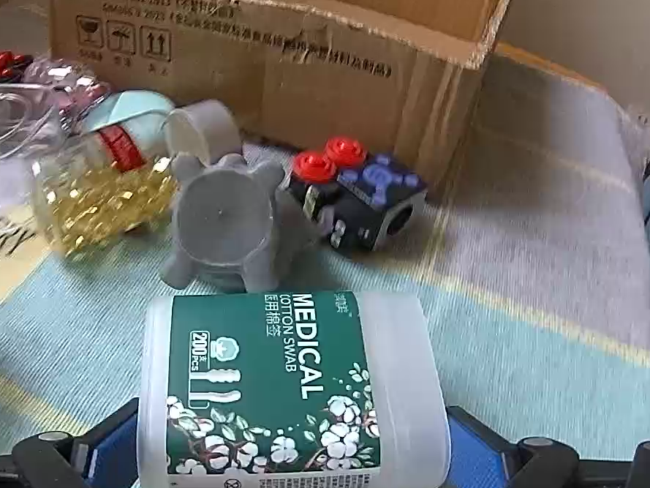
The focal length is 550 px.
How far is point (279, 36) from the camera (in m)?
0.239
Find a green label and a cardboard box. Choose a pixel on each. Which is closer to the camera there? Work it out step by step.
Green label: pixel (270, 388), depth ~ 12.8 cm
Cardboard box: pixel (314, 35), depth ~ 23.3 cm
Depths: 12.8 < 23.3
Closer to the camera: green label
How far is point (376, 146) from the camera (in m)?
0.259
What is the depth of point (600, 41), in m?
0.924
